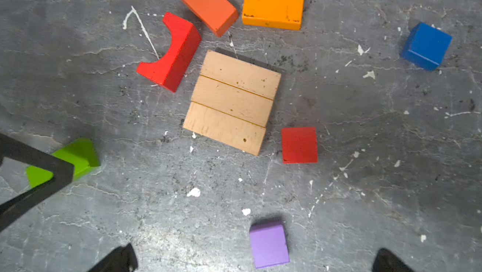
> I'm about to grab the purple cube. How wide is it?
About 3.0 cm across.
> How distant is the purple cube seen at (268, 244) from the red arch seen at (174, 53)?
Just about 17.7 cm.
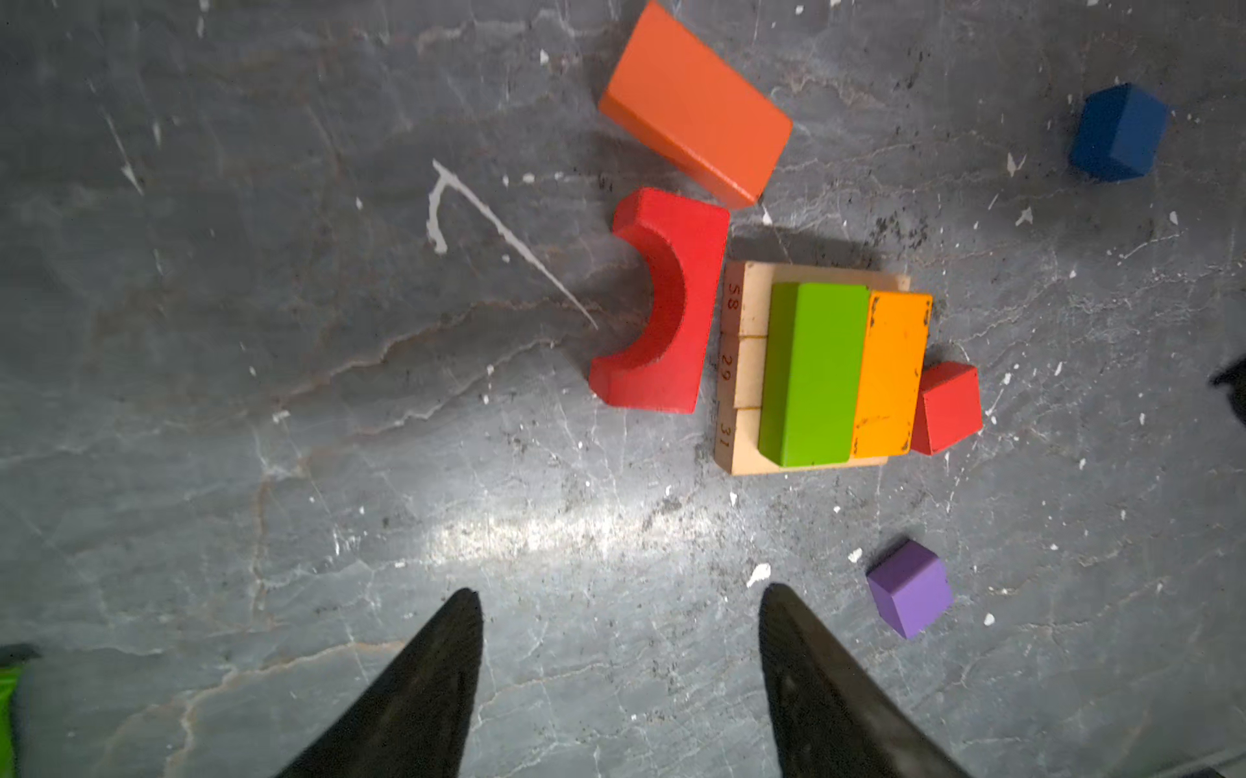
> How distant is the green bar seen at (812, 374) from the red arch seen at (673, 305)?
Just about 5.5 cm.
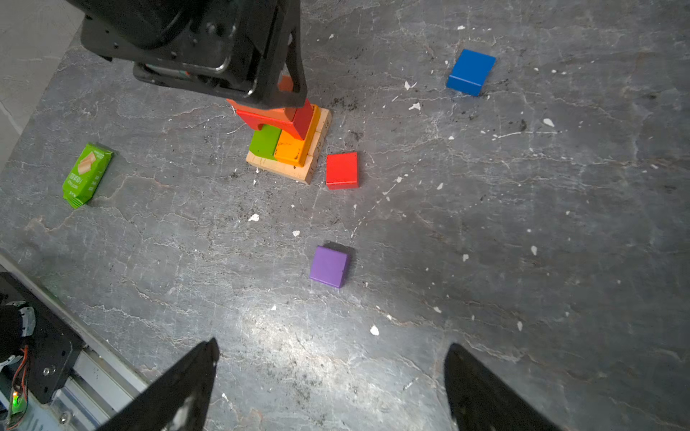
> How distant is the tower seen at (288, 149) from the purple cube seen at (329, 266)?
Just about 11.2 cm.
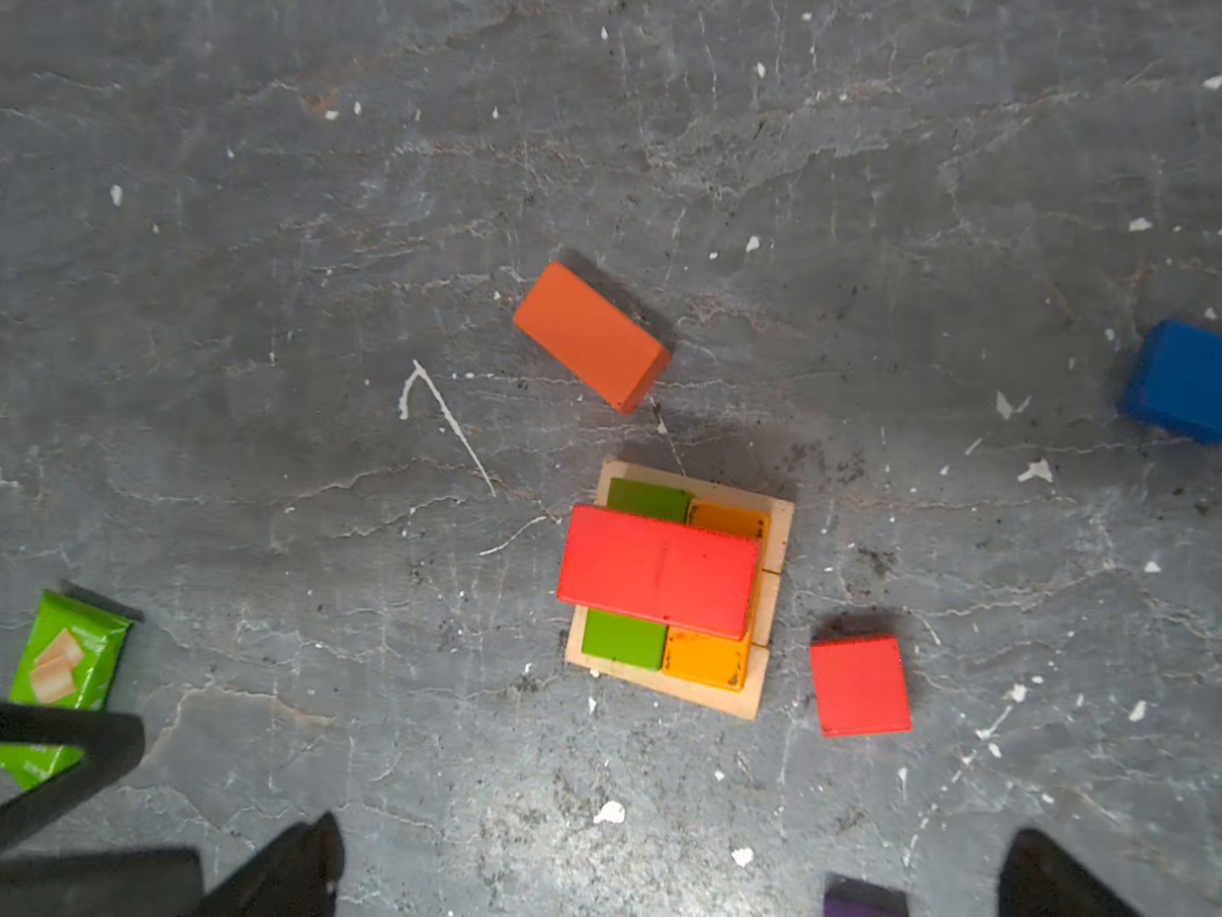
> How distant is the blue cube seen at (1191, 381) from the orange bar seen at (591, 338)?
Just about 20.7 cm.
